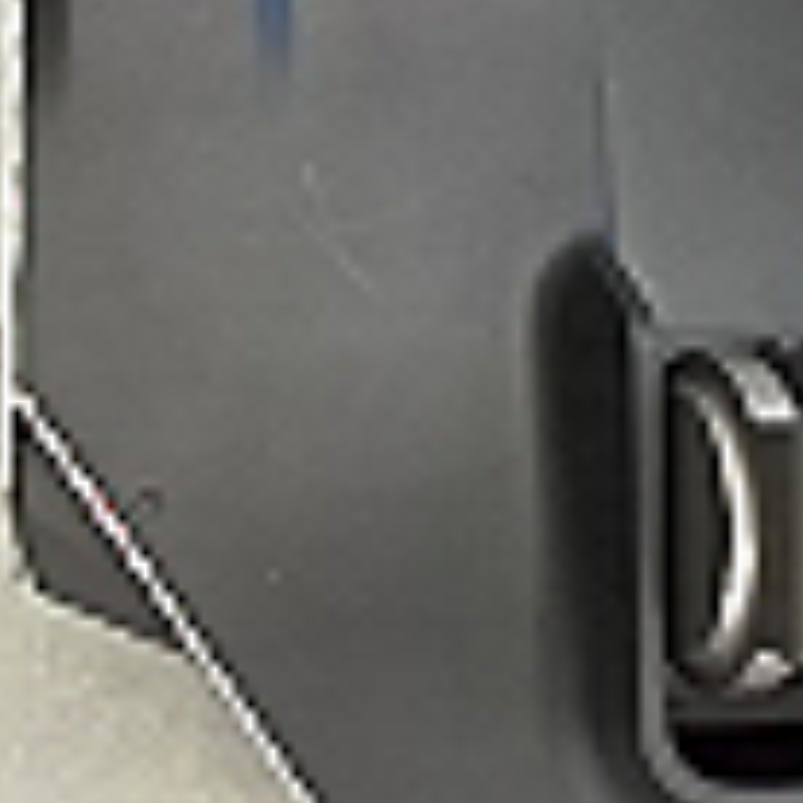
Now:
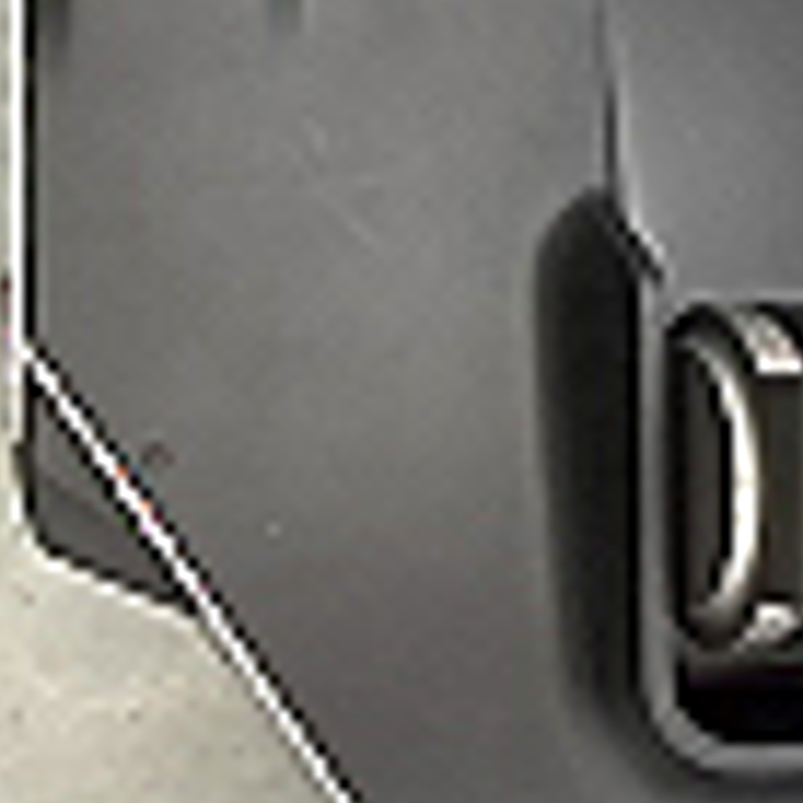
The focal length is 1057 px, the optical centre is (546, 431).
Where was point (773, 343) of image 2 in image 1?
[765, 388]
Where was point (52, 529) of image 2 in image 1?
[52, 577]
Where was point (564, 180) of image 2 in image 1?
[557, 224]
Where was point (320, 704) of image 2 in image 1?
[307, 743]
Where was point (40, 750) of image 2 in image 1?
[34, 782]
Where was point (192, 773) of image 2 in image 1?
out of view
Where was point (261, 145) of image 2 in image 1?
[256, 190]
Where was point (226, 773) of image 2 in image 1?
out of view
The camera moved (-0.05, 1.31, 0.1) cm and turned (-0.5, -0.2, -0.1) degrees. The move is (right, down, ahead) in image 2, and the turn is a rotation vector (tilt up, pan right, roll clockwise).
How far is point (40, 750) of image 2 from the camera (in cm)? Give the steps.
Same point in image 1: (34, 782)
Lens distortion: small
With the camera's turn undone = (34, 782) rotated by (0.5, 0.2, 0.1) degrees = (39, 770)
Shift in y = 770 - 750 = 20 px
Pixels from centre = 770 - 431 = 339 px
Depth = (focal length × move down - pixels from centre × move ahead) / shift = (1057 × 1.31 - 339 × 0.1) / 20 = (1384.67 - 33.9) / 20 = 1350.77 / 20 = 67.5 cm
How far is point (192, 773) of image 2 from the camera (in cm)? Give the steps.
Same point in image 1: out of view, so can't triangulate
Depth by eye ≈ 67.8 cm
